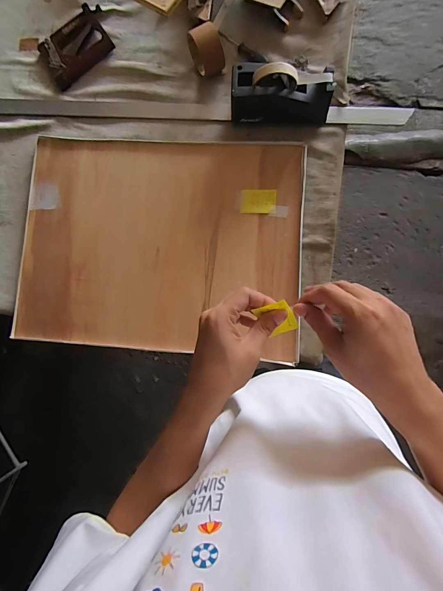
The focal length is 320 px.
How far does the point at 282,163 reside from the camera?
67.4 centimetres

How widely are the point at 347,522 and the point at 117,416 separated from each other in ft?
4.542

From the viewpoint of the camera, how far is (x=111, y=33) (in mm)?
716

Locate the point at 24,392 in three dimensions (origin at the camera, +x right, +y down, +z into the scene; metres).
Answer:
(-0.893, 0.439, 1.429)

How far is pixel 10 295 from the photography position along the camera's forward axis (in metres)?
0.695

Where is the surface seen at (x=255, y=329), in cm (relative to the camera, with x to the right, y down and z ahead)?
(3.6, 3.6, 34.1)

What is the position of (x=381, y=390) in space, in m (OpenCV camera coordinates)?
(0.139, 0.082, 0.284)

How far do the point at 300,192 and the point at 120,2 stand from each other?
0.635 m

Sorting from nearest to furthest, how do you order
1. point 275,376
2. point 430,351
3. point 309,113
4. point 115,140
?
point 275,376, point 309,113, point 115,140, point 430,351

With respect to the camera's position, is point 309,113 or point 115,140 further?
point 115,140

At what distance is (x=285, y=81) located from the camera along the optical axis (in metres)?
0.606

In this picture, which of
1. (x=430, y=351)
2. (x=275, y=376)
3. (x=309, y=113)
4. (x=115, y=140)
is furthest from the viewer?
(x=430, y=351)

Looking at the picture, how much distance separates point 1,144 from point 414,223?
1.565 meters

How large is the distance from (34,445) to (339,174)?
64.11 inches

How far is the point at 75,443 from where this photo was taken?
145.4 centimetres

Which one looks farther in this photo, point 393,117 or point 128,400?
point 128,400

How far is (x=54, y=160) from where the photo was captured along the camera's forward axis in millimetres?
699

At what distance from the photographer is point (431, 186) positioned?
141.6cm

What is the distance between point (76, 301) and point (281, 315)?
0.506m

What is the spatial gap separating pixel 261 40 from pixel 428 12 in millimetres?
1393

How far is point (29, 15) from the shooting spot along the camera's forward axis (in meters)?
0.742

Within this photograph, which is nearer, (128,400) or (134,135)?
(134,135)

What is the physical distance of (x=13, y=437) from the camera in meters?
1.398
